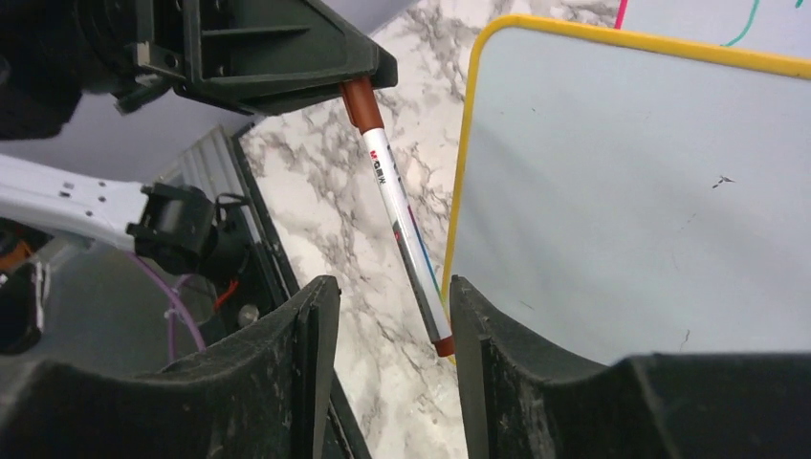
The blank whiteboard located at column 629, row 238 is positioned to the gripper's right.
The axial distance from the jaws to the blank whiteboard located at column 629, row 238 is 2 in.
